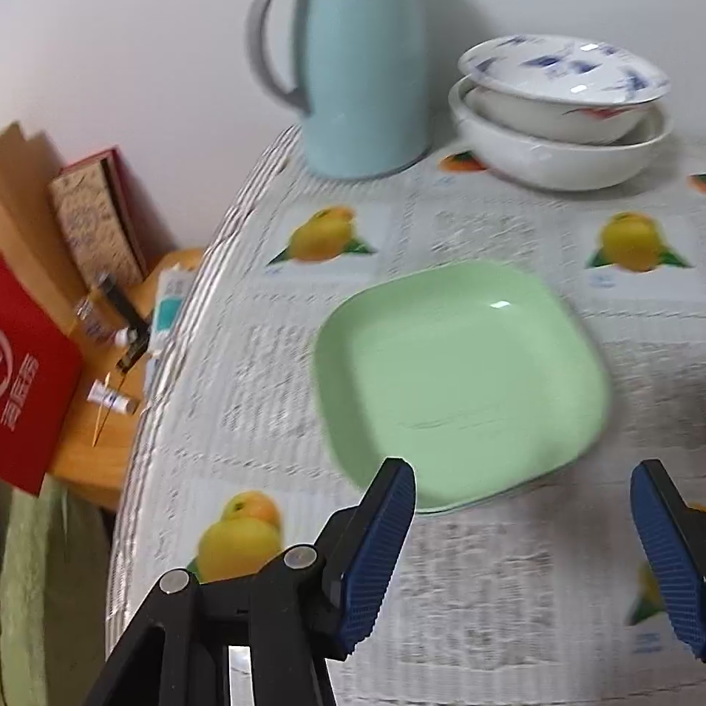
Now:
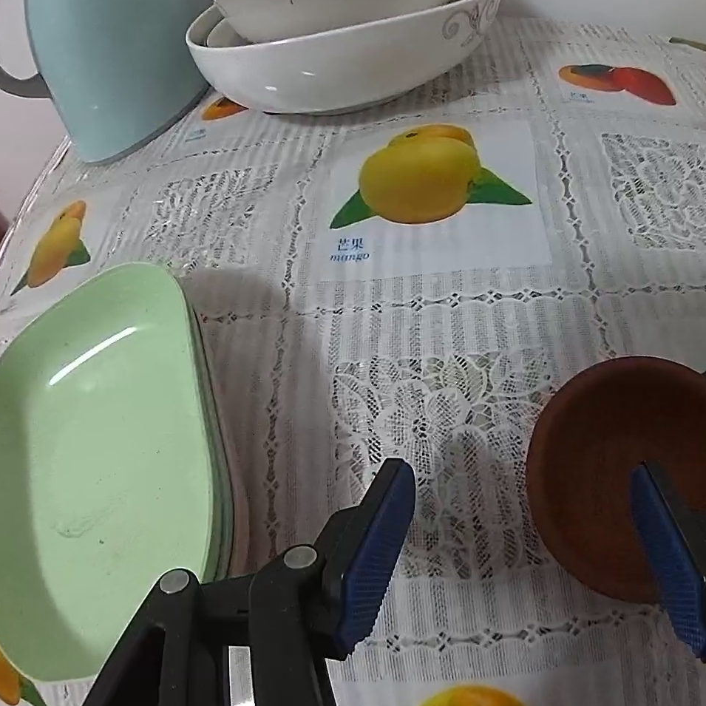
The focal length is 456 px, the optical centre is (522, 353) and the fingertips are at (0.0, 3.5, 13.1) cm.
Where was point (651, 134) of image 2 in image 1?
out of view
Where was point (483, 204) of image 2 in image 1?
[668, 265]
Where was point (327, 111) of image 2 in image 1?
[557, 189]
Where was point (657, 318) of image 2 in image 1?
out of view
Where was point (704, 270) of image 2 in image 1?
out of view
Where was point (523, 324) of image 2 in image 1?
[698, 330]
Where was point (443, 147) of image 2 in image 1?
[642, 228]
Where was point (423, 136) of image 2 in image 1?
[629, 219]
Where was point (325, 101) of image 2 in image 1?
[567, 185]
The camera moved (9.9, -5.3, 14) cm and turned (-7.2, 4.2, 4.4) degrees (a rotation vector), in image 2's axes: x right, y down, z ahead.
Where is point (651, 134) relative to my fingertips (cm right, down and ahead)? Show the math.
Match in image 1: out of view, so can't triangulate
Depth ≈ 23.1 cm
Right of the camera ≈ 7.4 cm
Down from the camera ≈ -12.5 cm
Offset = (right, down, depth) - fingertips = (7.4, -12.5, 23.1) - (0.0, 3.5, 13.1) = (7.4, -16.0, 10.0) cm
Between the fingers? no
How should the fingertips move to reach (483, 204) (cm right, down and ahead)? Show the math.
Match in image 1: (668, 265)
Lens distortion: too large to triangulate
Depth ≈ 19.1 cm
Right of the camera ≈ -1.7 cm
Down from the camera ≈ -6.5 cm
Offset = (right, down, depth) - fingertips = (-1.7, -6.5, 19.1) - (0.0, 3.5, 13.1) = (-1.7, -10.0, 6.0) cm
Between the fingers? no
